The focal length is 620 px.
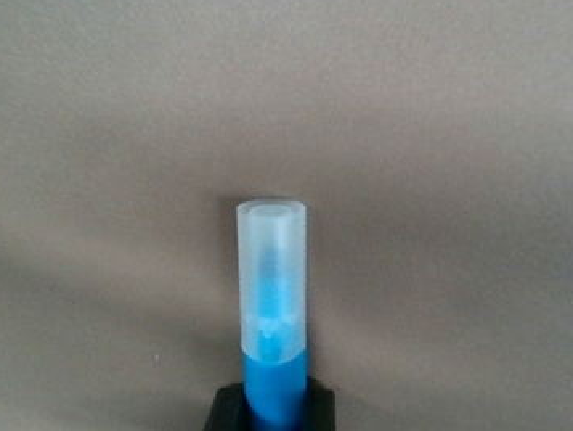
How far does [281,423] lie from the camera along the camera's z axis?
14.8 cm

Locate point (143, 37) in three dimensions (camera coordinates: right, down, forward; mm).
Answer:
(-31, -39, 138)

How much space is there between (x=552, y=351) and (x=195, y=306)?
9.0cm

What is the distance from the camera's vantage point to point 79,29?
138 millimetres

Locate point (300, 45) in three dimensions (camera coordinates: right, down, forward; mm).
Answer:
(3, -37, 136)

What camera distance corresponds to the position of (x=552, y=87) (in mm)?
134

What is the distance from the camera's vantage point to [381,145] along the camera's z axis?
0.461 feet

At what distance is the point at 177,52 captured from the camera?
0.138 m

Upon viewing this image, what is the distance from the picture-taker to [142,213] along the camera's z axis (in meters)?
0.149

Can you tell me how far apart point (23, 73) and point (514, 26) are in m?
0.109

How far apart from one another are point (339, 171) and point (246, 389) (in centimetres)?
5.7

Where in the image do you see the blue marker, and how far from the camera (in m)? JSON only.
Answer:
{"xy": [272, 299], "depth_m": 0.139}

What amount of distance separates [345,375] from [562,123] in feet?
0.263

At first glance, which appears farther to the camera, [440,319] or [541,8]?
[440,319]

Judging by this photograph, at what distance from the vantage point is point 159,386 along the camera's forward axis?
16.2cm

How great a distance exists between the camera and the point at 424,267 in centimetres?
14.8
